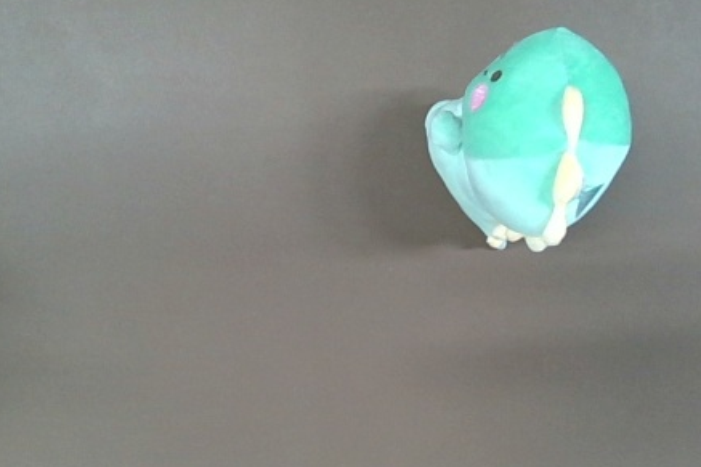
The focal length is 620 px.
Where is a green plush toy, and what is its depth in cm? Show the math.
Location: (526, 151)
Endpoints: (486, 70), (589, 207)
Span in the image = sqrt((589 - 486)^2 + (207 - 70)^2) = 171 px
True span ≈ 10.6 cm
Depth = focal length * true span / span in the image = 620 * 10.6 / 171 = 38.4 cm
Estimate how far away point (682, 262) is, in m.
0.56
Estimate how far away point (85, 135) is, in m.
0.54
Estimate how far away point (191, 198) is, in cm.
54.9
